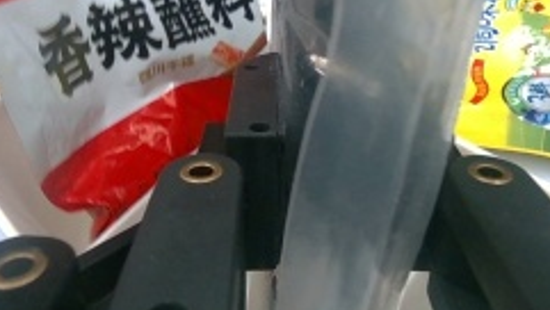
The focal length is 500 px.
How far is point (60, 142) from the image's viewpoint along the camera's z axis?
176mm

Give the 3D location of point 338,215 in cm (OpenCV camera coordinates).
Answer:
(1.0, 0.9, 7.9)

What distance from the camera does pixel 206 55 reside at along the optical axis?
8.88 inches

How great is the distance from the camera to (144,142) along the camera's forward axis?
20.5 cm

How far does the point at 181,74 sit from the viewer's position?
21.9cm

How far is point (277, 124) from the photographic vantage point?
8.9 cm

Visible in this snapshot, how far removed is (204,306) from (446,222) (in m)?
0.042

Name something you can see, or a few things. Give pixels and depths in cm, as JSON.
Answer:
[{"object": "red packet", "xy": [112, 7], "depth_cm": 19.2}]

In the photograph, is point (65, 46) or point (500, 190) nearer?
point (500, 190)

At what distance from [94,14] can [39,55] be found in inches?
1.21

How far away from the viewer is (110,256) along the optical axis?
0.073 meters

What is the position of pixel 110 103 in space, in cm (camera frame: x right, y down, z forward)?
(-6.5, -2.1, 19.8)

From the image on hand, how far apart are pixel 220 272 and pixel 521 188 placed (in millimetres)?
47

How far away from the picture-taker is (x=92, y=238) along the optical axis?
0.596ft

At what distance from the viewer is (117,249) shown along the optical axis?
75 millimetres

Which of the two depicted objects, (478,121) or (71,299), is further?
(478,121)

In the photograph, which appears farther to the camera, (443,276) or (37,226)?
(37,226)

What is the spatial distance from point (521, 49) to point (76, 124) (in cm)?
23.5
